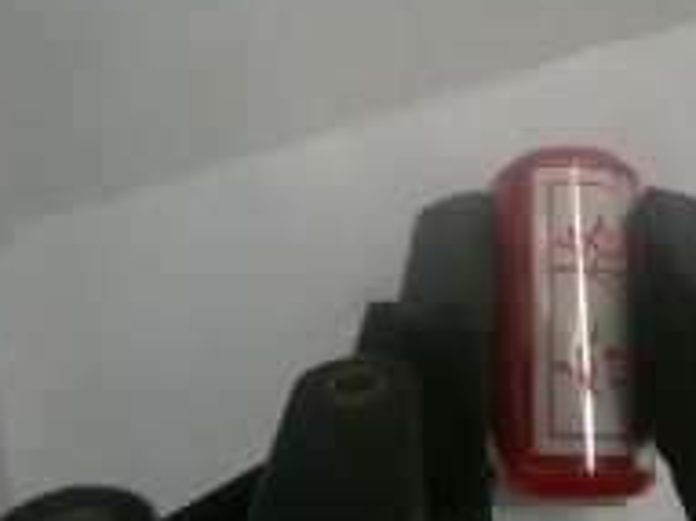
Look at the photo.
Between the spot at (409, 45) and the small stamp at (566, 326), which is at greater depth?
Answer: spot at (409, 45)
Need depth of the spot at (533, 224) from the camera. Use centimetres.
Answer: 9.6
What is the Euclidean distance between the small stamp at (566, 326) and the spot at (435, 81) (centimetres)?
Answer: 7.8
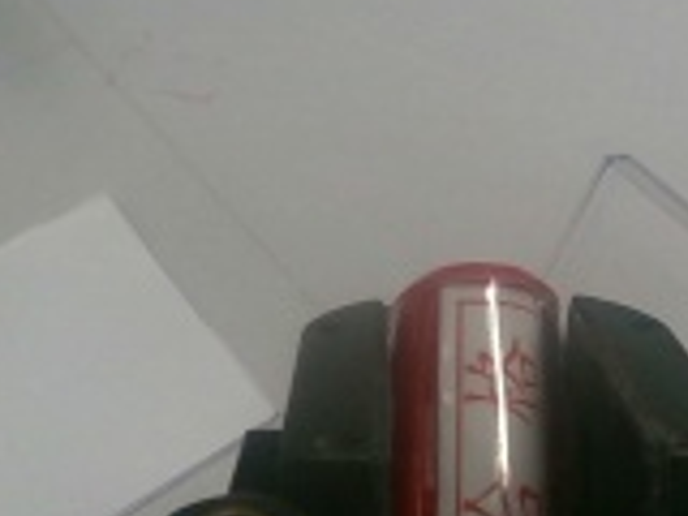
Between the spot at (40, 346) and the red cylindrical stamp at (483, 475), which is at greater depth?
Answer: spot at (40, 346)
Need depth of the spot at (268, 62) from the camera. Use centimetres.
Answer: 37.8
What is the Euclidean distance between the red cylindrical stamp at (483, 475) and the spot at (19, 371) (centimetres)?
Answer: 22.0
